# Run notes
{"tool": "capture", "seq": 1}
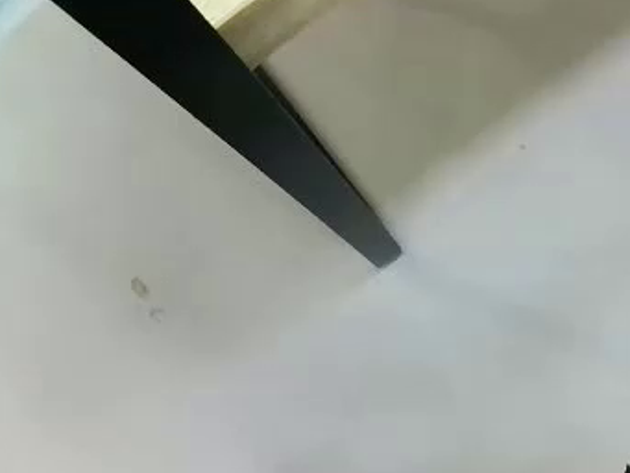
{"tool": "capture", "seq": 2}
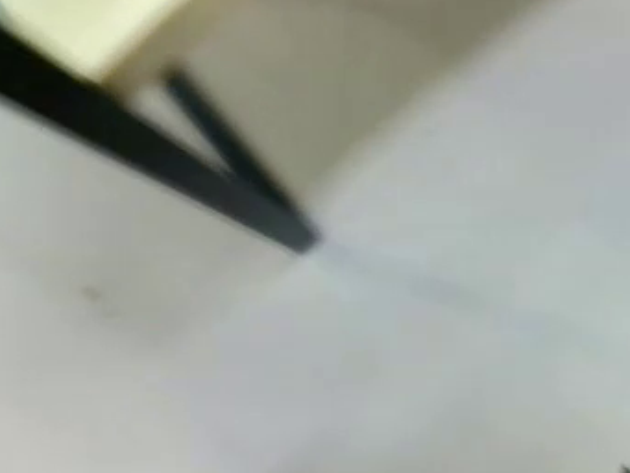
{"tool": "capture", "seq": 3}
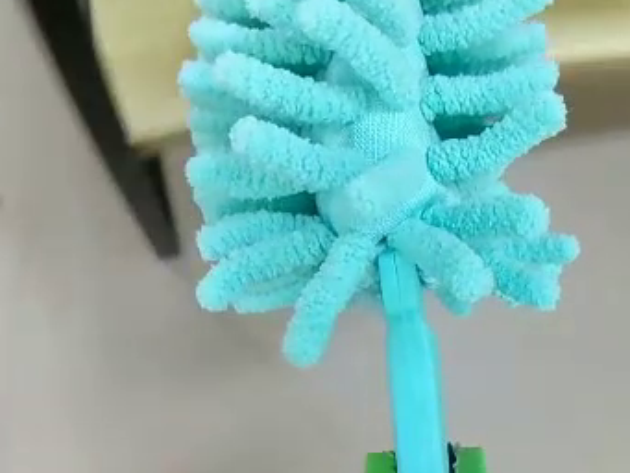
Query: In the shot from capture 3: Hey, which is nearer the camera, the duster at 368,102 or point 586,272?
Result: The duster at 368,102.
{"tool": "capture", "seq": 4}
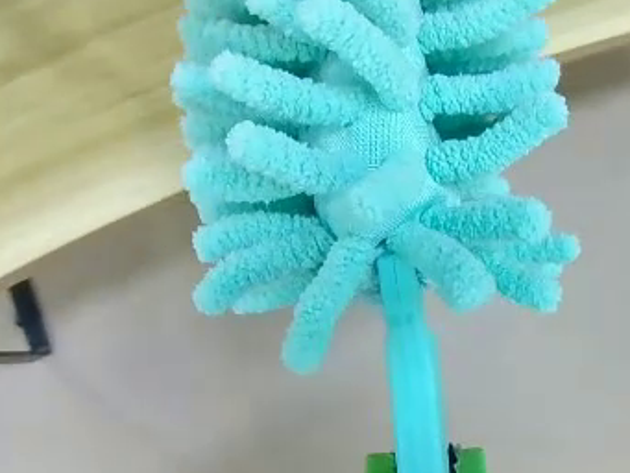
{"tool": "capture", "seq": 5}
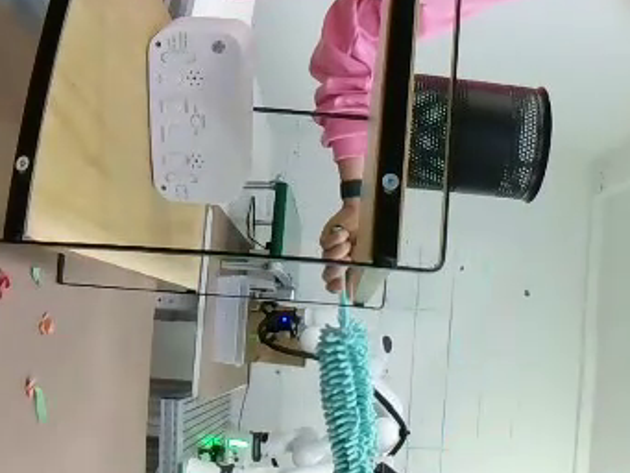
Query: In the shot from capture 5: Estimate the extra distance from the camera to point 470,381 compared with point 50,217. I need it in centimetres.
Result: ~375.6 cm.
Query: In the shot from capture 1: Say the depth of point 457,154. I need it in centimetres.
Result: ~24.9 cm.
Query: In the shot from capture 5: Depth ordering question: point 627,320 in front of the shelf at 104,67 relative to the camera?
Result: No.
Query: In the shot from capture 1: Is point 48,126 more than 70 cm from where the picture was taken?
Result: No.
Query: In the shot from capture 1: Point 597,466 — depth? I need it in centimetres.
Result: ~21.3 cm.
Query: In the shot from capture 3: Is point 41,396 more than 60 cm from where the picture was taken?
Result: No.
